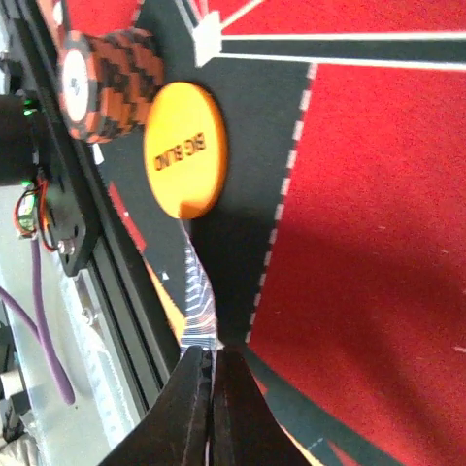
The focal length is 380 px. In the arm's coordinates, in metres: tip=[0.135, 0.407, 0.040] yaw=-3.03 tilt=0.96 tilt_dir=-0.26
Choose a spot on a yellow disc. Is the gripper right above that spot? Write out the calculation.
Yellow disc: at (185, 146)
Spot straight below the gripper: (290, 331)
Offset right in the picture ~ -0.045 m
Offset up in the picture ~ 0.054 m
Picture right, in the arm's axes = (cos(yaw), sin(yaw)) = (cos(-3.03), sin(-3.03)) = (-0.994, -0.111)
Picture up, in the arm's axes = (-sin(yaw), cos(yaw)) = (0.111, -0.994)
Move = offset right * picture right + offset up * picture up = -0.045 * (-0.994, -0.111) + 0.054 * (0.111, -0.994) = (0.051, -0.049) m
New position = tip + move = (0.135, 0.407) + (0.051, -0.049) = (0.186, 0.358) m
Distance to move = sqrt(0.051**2 + (-0.049)**2) = 0.071 m
Lined up (within 0.02 m)? 0.071 >= 0.02, so no
